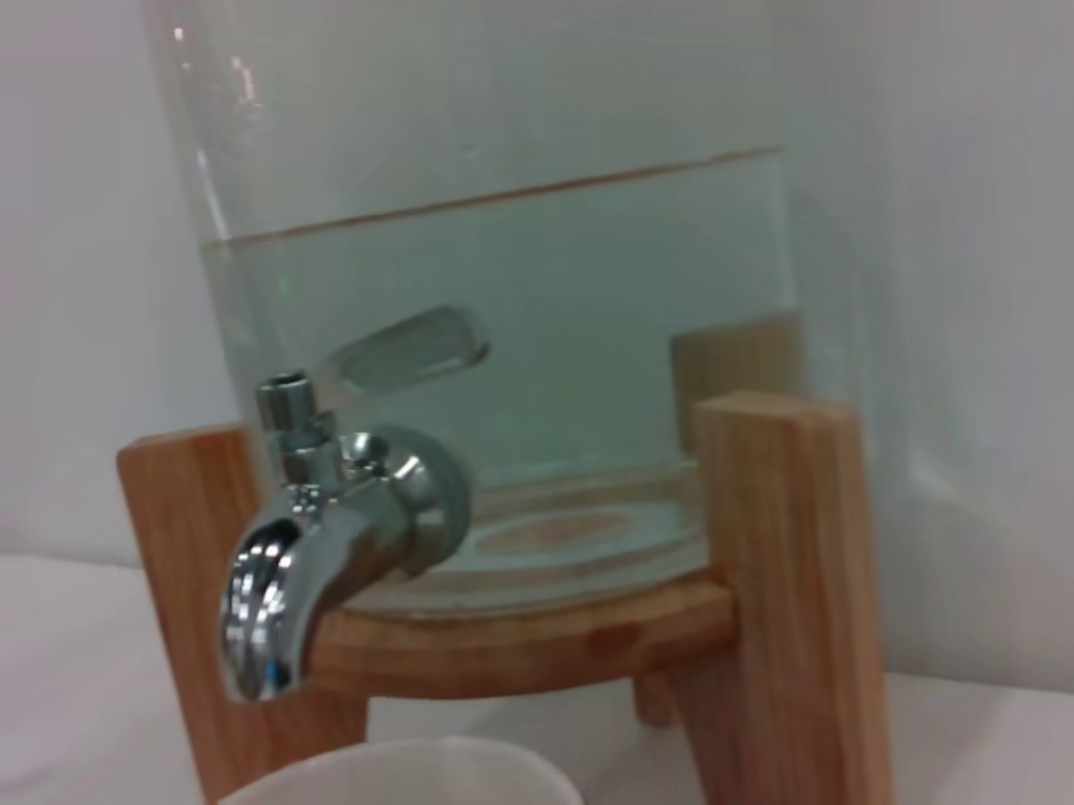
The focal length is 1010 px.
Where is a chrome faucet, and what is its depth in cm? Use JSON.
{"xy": [318, 554], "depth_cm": 18.9}
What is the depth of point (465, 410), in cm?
21.7
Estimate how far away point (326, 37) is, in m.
0.22
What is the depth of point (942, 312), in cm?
33.7
